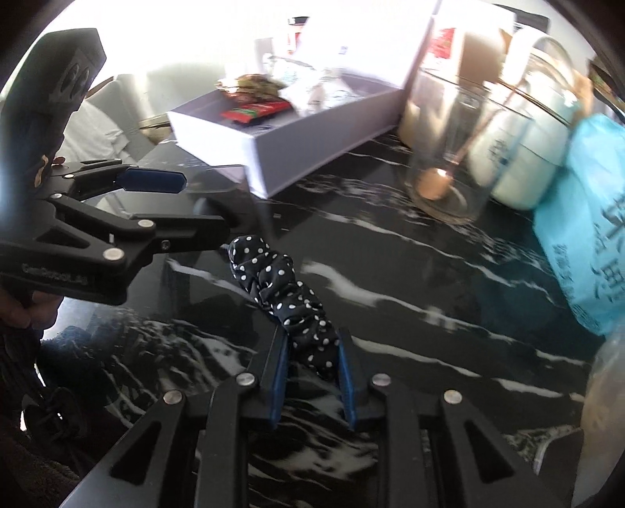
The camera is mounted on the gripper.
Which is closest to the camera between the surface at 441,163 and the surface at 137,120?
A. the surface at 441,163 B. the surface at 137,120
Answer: A. the surface at 441,163
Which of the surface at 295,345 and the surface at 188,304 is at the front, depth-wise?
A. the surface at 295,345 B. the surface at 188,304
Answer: A. the surface at 295,345
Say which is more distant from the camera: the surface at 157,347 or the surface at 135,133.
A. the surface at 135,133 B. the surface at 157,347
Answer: A. the surface at 135,133
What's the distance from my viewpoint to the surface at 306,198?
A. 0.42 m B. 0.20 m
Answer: B. 0.20 m
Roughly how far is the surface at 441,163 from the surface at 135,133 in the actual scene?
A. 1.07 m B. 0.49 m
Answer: A. 1.07 m
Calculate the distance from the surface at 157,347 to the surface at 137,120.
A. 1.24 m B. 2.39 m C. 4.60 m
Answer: A. 1.24 m
